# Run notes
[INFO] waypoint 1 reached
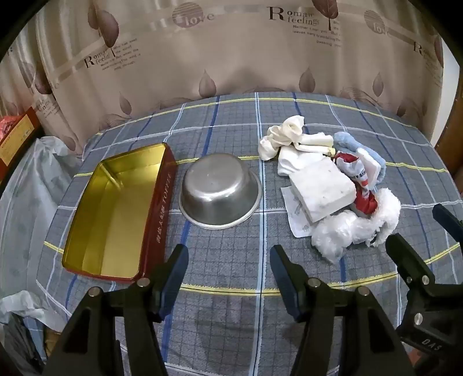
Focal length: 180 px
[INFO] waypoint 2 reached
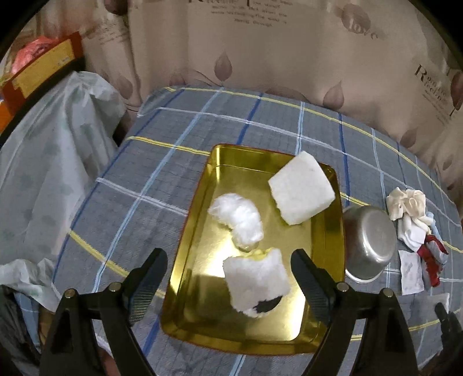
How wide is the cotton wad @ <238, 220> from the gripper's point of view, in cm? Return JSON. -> {"result_cm": 3.9}
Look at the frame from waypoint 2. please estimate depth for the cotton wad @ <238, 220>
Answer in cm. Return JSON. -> {"result_cm": 19.1}
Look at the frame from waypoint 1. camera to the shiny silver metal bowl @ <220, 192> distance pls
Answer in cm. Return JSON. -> {"result_cm": 21.9}
